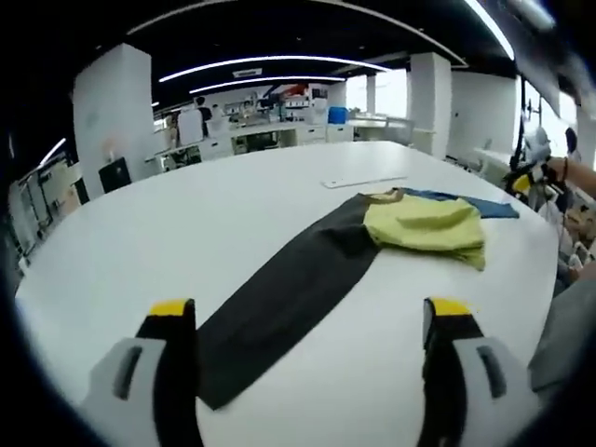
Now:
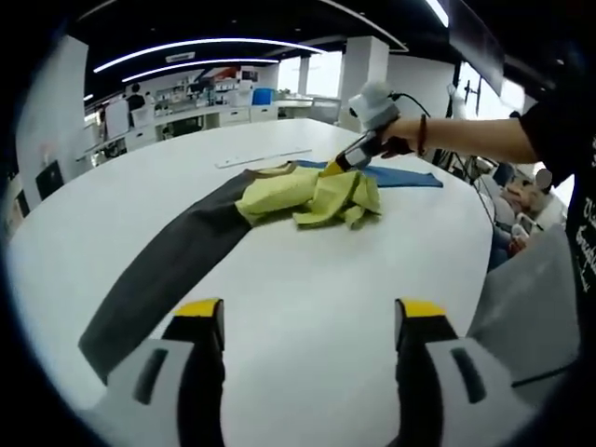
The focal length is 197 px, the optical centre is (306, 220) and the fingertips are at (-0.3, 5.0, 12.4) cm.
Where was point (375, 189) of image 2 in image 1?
[479, 222]
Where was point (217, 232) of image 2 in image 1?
[348, 253]
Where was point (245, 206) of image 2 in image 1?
[374, 230]
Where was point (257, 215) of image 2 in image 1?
[386, 240]
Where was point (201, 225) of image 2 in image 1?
[331, 245]
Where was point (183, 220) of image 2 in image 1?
[311, 238]
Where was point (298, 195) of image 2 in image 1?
[421, 223]
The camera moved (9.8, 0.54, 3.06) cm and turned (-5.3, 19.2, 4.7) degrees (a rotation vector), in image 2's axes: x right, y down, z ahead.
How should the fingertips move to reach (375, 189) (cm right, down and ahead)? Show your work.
Same point in image 1: (479, 222)
Lens distortion: too large to triangulate
Depth ≈ 31.4 cm
Right of the camera ≈ 11.6 cm
Down from the camera ≈ -5.2 cm
Offset = (right, down, depth) − fingertips = (11.6, -5.2, 31.4) − (-0.3, 5.0, 12.4) = (11.9, -10.2, 19.0) cm
Would closing now pinch that exact spot? no
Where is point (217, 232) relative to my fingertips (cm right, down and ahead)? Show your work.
Same point in image 1: (348, 253)
Lens distortion: too large to triangulate
Depth ≈ 26.3 cm
Right of the camera ≈ -12.9 cm
Down from the camera ≈ 1.8 cm
Offset = (right, down, depth) − fingertips = (-12.9, 1.8, 26.3) − (-0.3, 5.0, 12.4) = (-12.6, -3.2, 13.9) cm
Would closing now pinch that exact spot? no
